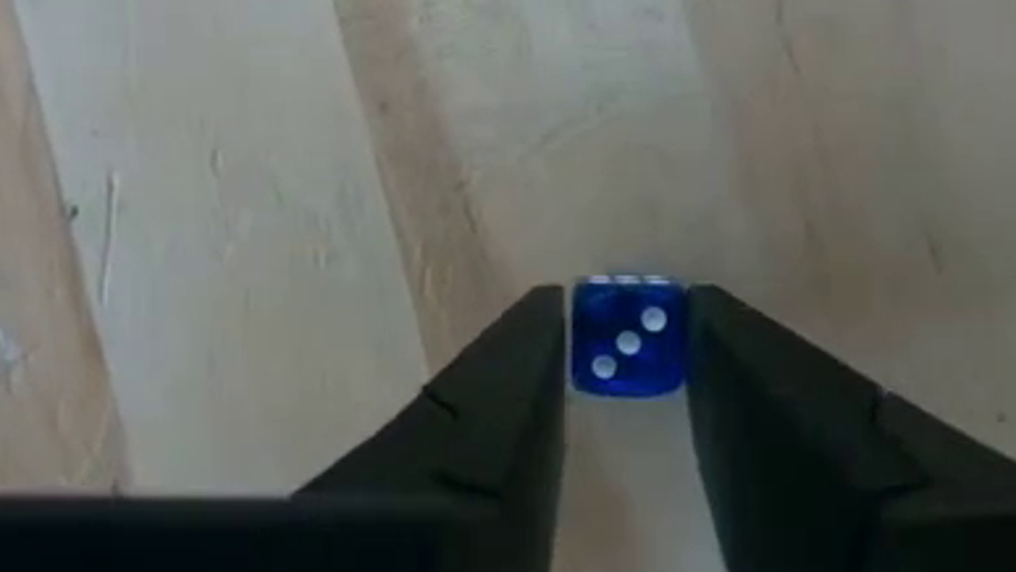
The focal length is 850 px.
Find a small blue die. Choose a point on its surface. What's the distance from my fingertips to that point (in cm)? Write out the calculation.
Where the fingertips would meet: pixel (629, 315), depth: about 11.0 cm
Small blue die: pixel (628, 305), depth: about 10.5 cm
Ahead = object depth - fingertip depth = 10.5 - 11.0 = -0.5 cm
Right of the fingertips: about -0.1 cm
Down from the fingertips: about -0.2 cm
Distance = sqrt(ahead^2 + right^2 + down^2) = sqrt((-0.5)^2 + (-0.1)^2 + (-0.2)^2) = 0.5 cm
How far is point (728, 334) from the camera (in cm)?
9.0
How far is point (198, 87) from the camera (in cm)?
11.6
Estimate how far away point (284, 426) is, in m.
0.116
